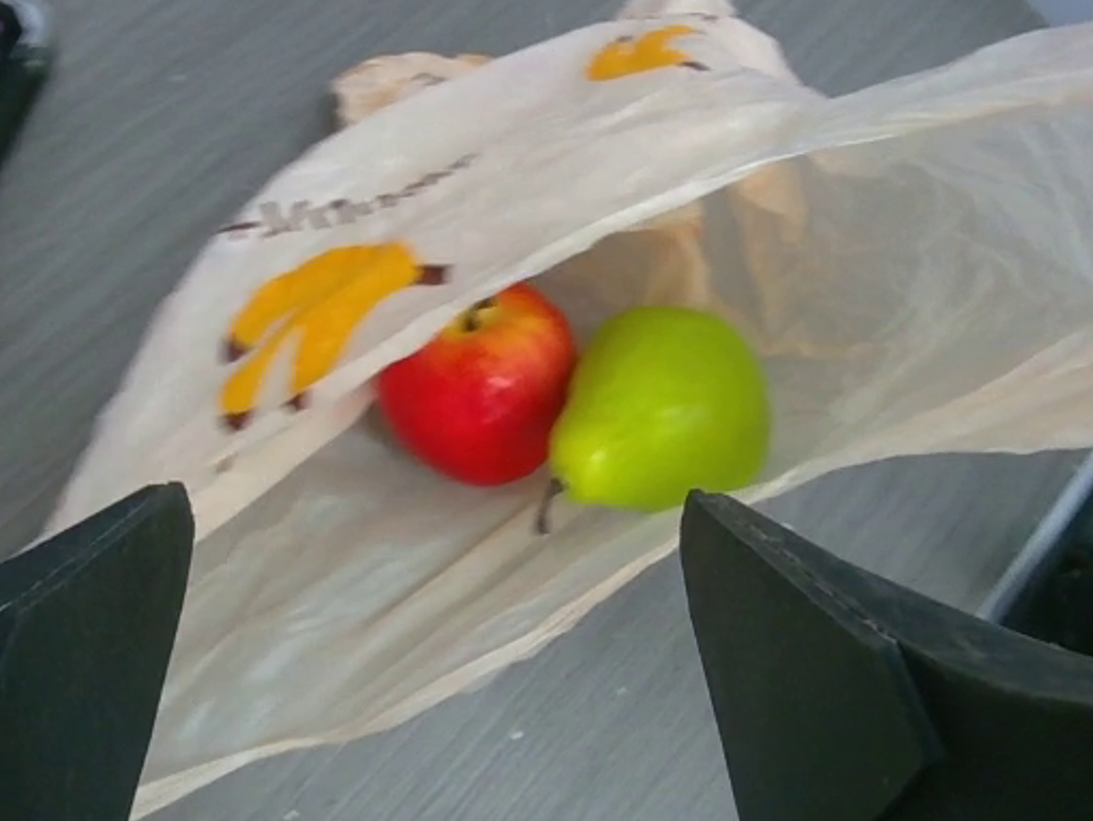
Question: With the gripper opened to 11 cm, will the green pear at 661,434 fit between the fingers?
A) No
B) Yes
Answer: B

